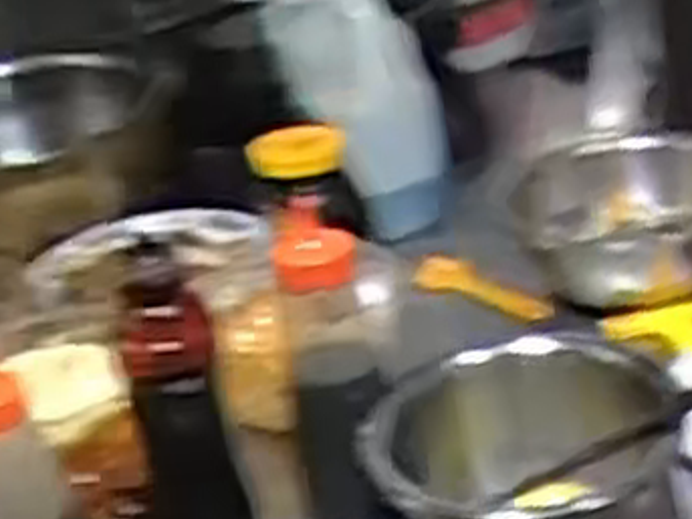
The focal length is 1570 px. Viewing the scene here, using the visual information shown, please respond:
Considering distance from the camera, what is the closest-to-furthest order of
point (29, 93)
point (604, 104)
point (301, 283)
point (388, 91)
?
point (301, 283)
point (388, 91)
point (29, 93)
point (604, 104)

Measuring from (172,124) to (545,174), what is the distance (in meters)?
0.308

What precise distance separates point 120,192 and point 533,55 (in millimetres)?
707

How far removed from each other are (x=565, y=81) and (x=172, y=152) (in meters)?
0.651

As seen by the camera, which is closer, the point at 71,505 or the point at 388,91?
the point at 71,505

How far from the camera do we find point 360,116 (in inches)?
47.92

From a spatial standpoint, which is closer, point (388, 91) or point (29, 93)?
point (388, 91)

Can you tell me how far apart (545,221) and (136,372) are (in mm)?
454

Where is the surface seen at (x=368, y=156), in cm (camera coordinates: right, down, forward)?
(1.8, -8.2, 125.2)

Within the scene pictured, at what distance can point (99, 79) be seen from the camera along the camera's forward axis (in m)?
1.389

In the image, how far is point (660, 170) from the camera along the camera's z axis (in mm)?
1237

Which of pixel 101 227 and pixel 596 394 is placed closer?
pixel 596 394

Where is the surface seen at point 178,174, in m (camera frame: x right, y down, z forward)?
(-0.140, -0.072, 1.339)

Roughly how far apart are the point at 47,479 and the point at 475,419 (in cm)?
26.7

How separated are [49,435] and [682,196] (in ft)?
1.703

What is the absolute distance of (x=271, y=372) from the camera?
105.3 cm

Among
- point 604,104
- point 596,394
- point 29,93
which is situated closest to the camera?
point 596,394

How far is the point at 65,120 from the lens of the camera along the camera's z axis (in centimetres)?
140.6

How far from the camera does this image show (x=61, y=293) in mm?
1225

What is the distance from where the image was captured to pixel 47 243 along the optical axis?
1.228m

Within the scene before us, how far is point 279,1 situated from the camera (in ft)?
5.338

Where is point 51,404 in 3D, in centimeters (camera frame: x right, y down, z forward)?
(-20.6, 10.2, 113.6)

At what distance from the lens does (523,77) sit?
69.88 inches
